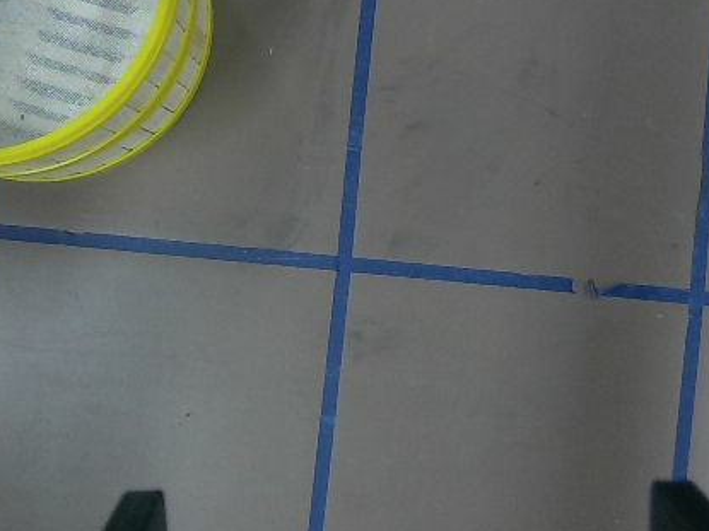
Checking the point at (161, 523) against the point at (29, 342), the farther from the camera turns out to be the point at (29, 342).
The estimated distance from the point at (429, 265) to the point at (29, 342) is 269 mm.
The depth of the point at (202, 386) is 529 mm.
